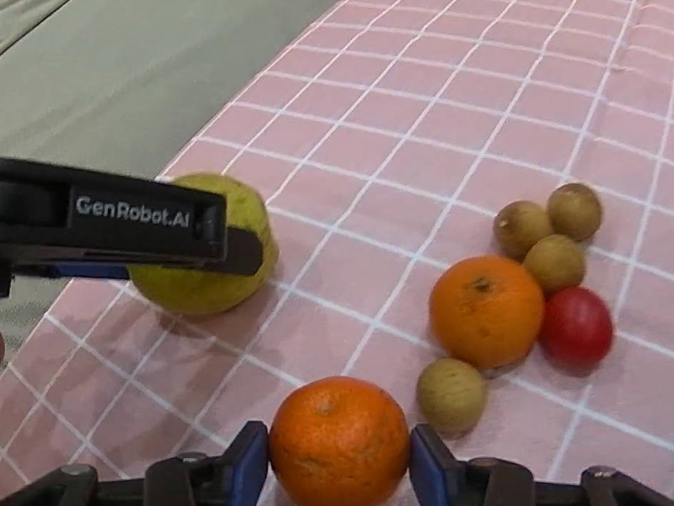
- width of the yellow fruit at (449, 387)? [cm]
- 2.5cm
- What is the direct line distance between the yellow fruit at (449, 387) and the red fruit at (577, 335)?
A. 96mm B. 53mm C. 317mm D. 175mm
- B
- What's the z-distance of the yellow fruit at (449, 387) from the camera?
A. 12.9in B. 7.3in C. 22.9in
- B
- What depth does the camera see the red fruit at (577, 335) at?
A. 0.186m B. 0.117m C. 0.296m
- A
